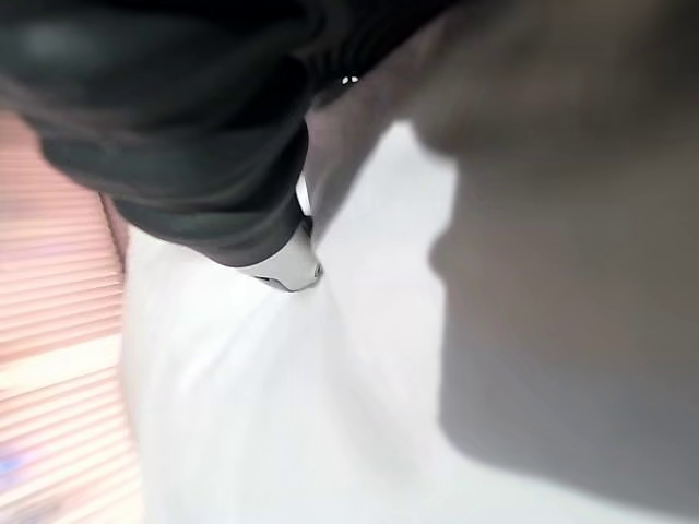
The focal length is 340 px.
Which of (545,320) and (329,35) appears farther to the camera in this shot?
(545,320)

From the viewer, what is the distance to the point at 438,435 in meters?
0.107

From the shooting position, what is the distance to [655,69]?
84 mm

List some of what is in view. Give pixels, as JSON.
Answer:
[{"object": "white cloth", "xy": [273, 415]}]

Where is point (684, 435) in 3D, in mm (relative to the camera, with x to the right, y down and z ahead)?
(80, 36, 77)

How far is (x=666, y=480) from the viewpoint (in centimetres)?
7.8

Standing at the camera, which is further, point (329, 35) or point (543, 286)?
point (543, 286)

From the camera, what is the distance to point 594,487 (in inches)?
3.37

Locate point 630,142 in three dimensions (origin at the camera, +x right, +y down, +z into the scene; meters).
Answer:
(0.075, -0.034, 0.087)

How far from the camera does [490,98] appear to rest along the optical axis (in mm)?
100

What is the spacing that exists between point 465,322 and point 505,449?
36mm

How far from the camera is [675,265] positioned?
0.265 ft

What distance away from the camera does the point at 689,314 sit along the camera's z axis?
79 millimetres

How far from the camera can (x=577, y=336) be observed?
0.295 ft

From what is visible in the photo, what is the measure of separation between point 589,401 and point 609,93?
0.260 feet

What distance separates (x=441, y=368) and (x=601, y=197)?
0.205 ft
